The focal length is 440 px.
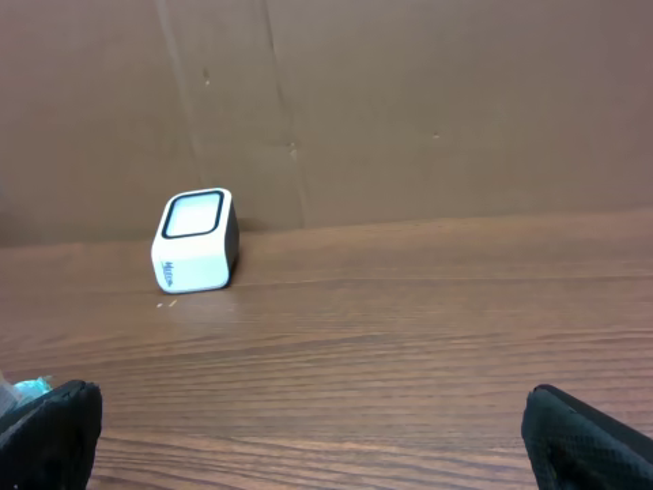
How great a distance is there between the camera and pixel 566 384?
32.5cm

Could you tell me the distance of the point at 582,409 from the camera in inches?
3.12

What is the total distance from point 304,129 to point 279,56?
0.097m

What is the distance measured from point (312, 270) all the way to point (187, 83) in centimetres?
31.1

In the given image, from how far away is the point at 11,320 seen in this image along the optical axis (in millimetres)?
526

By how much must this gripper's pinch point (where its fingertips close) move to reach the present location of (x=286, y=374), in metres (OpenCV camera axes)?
(-0.032, 0.076, 0.281)

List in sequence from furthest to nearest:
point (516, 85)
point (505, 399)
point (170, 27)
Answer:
point (170, 27) → point (516, 85) → point (505, 399)

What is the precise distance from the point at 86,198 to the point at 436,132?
0.561m

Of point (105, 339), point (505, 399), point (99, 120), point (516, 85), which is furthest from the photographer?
point (99, 120)

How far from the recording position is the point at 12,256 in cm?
72.5

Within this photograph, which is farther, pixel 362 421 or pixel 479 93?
pixel 479 93

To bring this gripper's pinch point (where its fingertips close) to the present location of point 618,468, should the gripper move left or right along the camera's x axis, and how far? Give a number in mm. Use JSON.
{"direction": "right", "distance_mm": 47}

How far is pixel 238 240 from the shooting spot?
601 mm

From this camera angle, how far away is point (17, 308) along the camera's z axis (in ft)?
1.819

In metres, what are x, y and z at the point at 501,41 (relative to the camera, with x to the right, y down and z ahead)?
(0.201, -0.234, 0.509)

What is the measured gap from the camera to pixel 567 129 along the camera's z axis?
21.20 inches

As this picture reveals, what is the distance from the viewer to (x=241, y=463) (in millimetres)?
301

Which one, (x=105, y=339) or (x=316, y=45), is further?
(x=316, y=45)

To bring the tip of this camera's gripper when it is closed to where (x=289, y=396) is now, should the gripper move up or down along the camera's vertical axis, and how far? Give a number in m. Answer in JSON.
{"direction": "down", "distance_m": 0.087}

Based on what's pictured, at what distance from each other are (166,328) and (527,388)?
0.346 meters

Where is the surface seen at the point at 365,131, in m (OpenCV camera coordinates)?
(0.051, -0.150, 0.584)

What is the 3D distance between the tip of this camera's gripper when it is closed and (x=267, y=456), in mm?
240

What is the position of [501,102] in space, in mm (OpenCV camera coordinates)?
(212, -173, 538)

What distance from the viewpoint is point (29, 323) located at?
51.4 centimetres

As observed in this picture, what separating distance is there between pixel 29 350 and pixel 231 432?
11.19 inches

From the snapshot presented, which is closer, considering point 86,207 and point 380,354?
point 380,354

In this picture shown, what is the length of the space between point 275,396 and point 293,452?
0.186 ft
